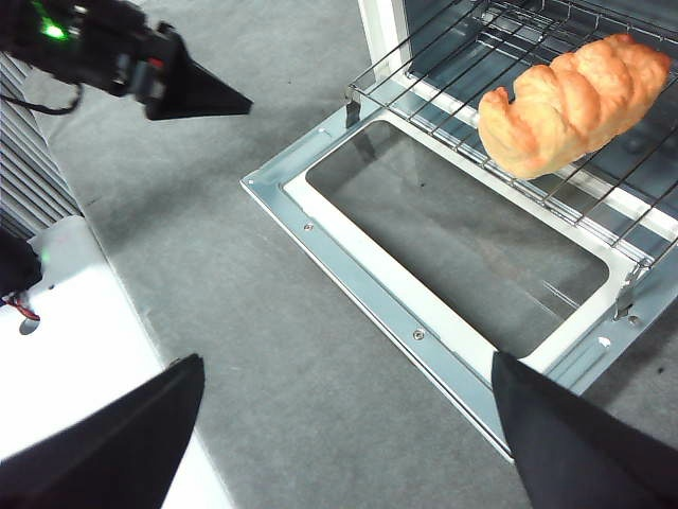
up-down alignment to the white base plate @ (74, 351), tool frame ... Down by 0.15 m.
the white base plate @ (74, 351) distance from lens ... 0.39 m.
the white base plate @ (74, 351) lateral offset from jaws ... Left by 0.22 m.
